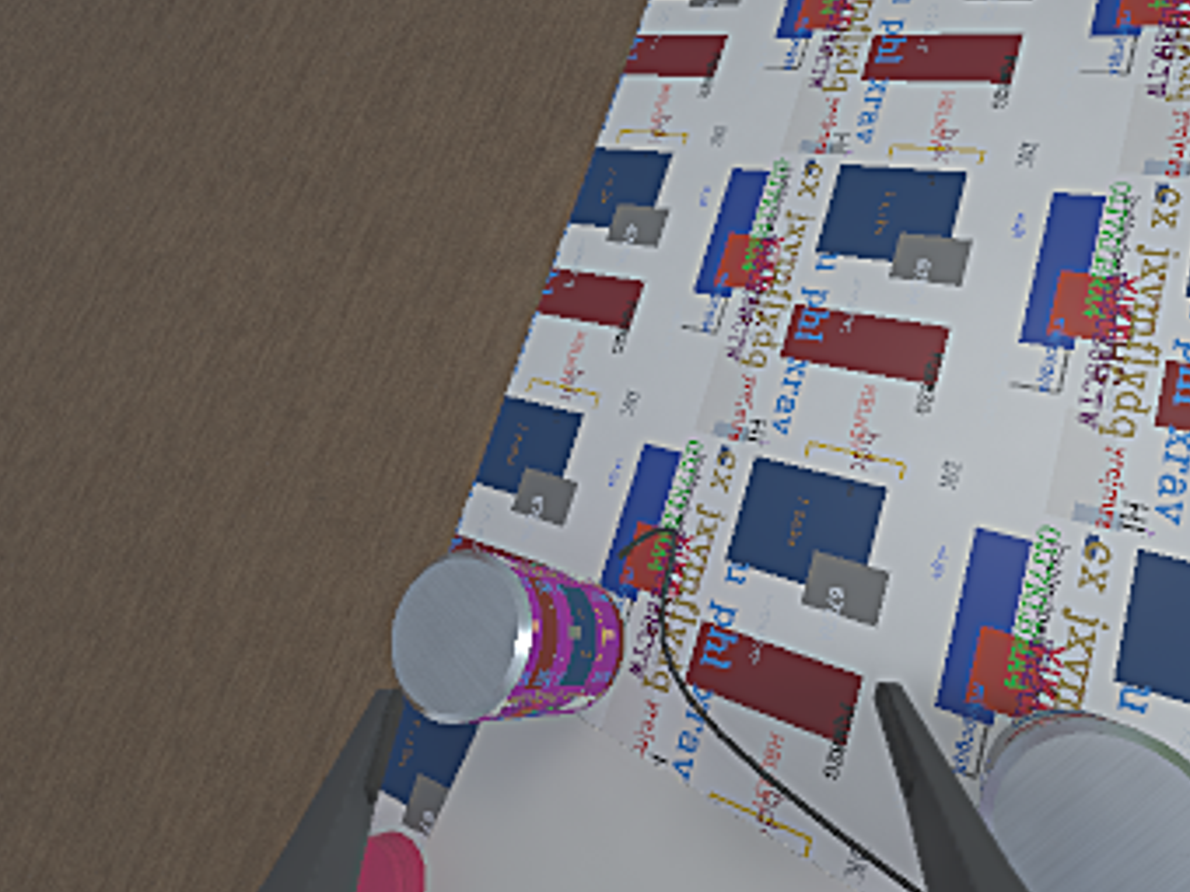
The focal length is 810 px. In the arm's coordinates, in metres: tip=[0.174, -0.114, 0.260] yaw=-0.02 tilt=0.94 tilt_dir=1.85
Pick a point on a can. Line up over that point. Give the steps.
Can: at (1118, 844)
Going straight down, the gripper lands at: (866, 681)
Offset right in the picture: about 0.084 m
Offset up in the picture: about -0.047 m
Picture right, in the arm's axes = (cos(yaw), sin(yaw)) = (cos(-0.02), sin(-0.02)) = (1.000, -0.020)
Picture up, in the arm's axes = (-sin(yaw), cos(yaw)) = (0.020, 1.000)
Move = offset right * picture right + offset up * picture up = 0.084 * (1.000, -0.020) + (-0.047) * (0.020, 1.000) = (0.083, -0.049) m
Goal = tip + move = (0.174, -0.114) + (0.083, -0.049) = (0.257, -0.163) m
Distance to move = sqrt(0.083^2 + (-0.049)^2) = 0.096 m
Lined up already (within 0.02 m)? 0.096 >= 0.02, so no
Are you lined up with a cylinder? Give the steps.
Cylinder: at (386, 886)
Going straight down, the gripper lands at: (866, 681)
Offset right in the picture: about -0.250 m
Offset up in the picture: about -0.097 m
Picture right, in the arm's axes = (cos(yaw), sin(yaw)) = (cos(-0.02), sin(-0.02)) = (1.000, -0.020)
Picture up, in the arm's axes = (-sin(yaw), cos(yaw)) = (0.020, 1.000)
Move = offset right * picture right + offset up * picture up = -0.250 * (1.000, -0.020) + (-0.097) * (0.020, 1.000) = (-0.252, -0.092) m
Goal = tip + move = (0.174, -0.114) + (-0.252, -0.092) = (-0.078, -0.206) m
Distance to move = sqrt((-0.252)^2 + (-0.092)^2) = 0.268 m
Lined up (within 0.02 m)? 0.268 >= 0.02, so no
